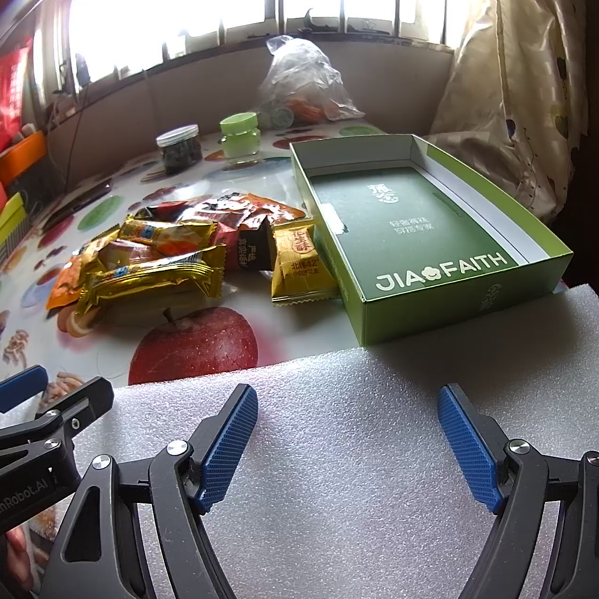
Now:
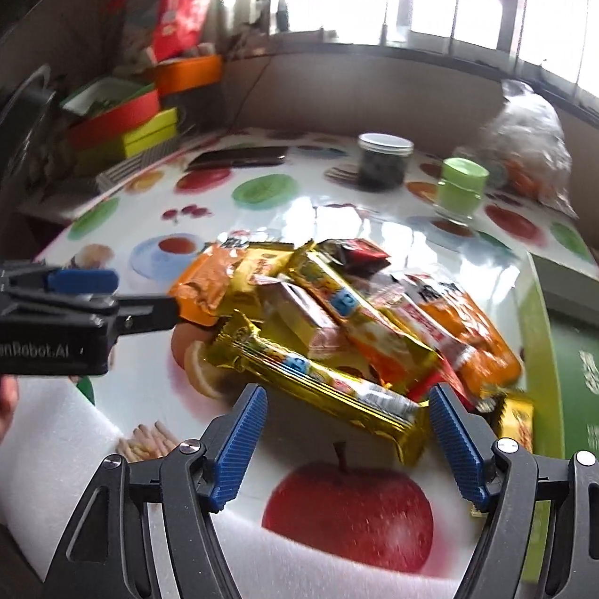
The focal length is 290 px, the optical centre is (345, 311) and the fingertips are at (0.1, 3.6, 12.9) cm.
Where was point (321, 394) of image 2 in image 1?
[137, 277]
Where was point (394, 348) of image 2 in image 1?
[182, 234]
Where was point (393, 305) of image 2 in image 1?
[183, 217]
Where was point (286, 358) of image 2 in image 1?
[115, 273]
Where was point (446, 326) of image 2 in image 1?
[227, 211]
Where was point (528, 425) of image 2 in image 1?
[302, 231]
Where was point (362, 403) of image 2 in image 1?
[161, 267]
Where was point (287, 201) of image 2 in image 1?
[116, 210]
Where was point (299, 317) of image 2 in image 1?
[122, 252]
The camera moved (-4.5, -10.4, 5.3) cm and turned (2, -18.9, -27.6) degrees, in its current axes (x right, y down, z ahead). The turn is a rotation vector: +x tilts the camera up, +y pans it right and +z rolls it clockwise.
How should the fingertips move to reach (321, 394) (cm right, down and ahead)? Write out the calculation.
Same point in image 1: (137, 277)
Lens distortion: too large to triangulate
Estimated depth ≈ 13.4 cm
Right of the camera = (x - centre x) × depth / focal length = (321 - 345) × 13.4 / 290 = -1.1 cm
Down from the camera = (y - centre y) × depth / focal length = (394 - 311) × 13.4 / 290 = 3.8 cm
Offset = (right, down, depth) - fingertips = (-1.1, 3.8, 13.4) - (0.1, 3.6, 12.9) = (-1.2, 0.2, 0.5) cm
Between the fingers? yes
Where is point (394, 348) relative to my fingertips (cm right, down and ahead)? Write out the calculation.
Same point in image 1: (182, 234)
Lens distortion: too large to triangulate
Estimated depth ≈ 15.7 cm
Right of the camera = (x - centre x) × depth / focal length = (394 - 345) × 15.7 / 290 = 2.7 cm
Down from the camera = (y - centre y) × depth / focal length = (348 - 311) × 15.7 / 290 = 2.0 cm
Offset = (right, down, depth) - fingertips = (2.7, 2.0, 15.7) - (0.1, 3.6, 12.9) = (2.6, -1.6, 2.8) cm
Between the fingers? no
